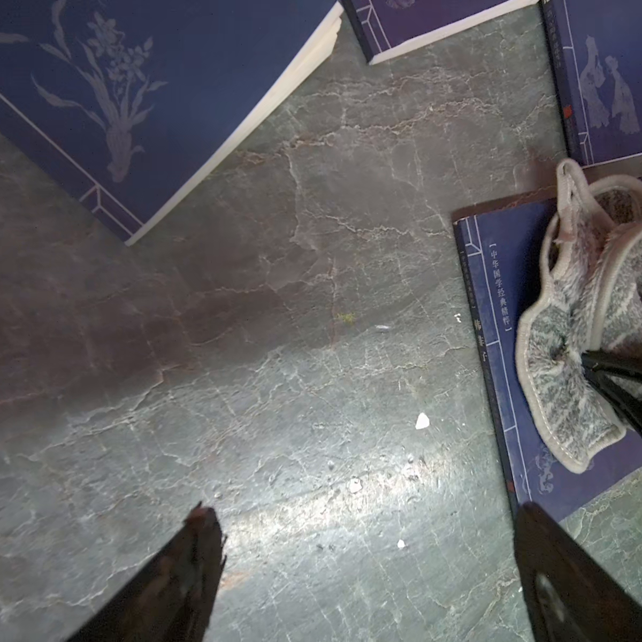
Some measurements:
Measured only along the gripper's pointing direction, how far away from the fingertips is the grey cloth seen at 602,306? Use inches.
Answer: 4.5in
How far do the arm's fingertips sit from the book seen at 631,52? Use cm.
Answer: 32.0cm
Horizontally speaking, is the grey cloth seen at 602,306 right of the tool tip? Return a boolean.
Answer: true
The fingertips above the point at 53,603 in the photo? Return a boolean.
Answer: true
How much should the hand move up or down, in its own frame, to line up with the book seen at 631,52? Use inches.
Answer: 5.1in up
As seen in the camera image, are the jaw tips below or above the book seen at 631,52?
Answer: below
